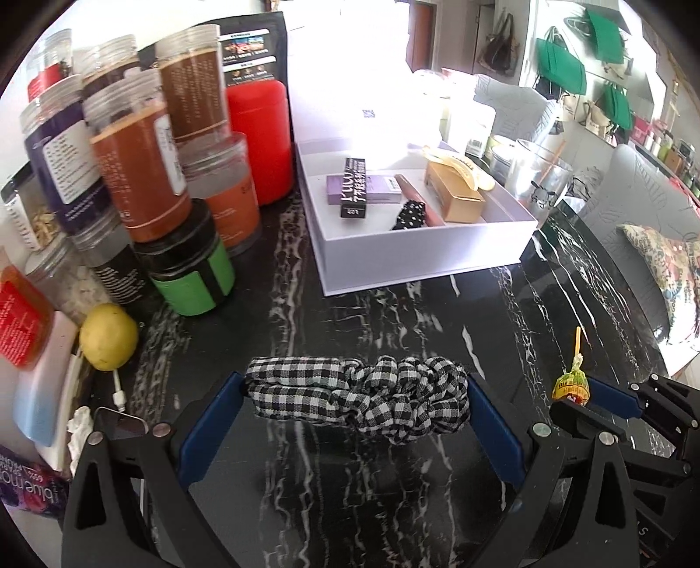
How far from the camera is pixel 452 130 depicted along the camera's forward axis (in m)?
0.38

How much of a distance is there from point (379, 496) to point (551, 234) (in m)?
0.40

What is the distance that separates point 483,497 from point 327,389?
0.14 m

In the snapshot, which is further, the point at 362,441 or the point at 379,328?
the point at 379,328

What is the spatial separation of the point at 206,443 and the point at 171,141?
178mm

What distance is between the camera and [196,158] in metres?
0.17

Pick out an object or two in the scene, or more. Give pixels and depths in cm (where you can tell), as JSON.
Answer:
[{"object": "red canister", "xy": [260, 140], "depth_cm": 24.4}, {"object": "grey sofa", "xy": [634, 210]}, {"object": "black-and-white checked scrunchie", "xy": [359, 400], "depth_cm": 9.7}, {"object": "lemon", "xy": [109, 337]}, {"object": "open lilac box", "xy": [420, 258], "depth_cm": 22.1}]

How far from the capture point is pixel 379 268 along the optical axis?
21.9 centimetres

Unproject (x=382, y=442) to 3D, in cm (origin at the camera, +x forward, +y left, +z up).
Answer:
(15.3, -2.2, -9.4)

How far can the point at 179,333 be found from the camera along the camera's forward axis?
0.20 metres

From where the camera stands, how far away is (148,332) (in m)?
0.20

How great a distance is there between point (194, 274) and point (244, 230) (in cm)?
8.6

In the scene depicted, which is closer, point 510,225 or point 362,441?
point 362,441

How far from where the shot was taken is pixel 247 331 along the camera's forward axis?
203 mm

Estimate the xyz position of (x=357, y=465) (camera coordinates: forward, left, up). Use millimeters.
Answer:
(144, -5, -107)

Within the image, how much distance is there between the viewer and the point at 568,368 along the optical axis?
0.18m

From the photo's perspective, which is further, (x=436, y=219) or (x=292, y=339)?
(x=436, y=219)

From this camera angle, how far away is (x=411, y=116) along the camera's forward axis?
1.123ft
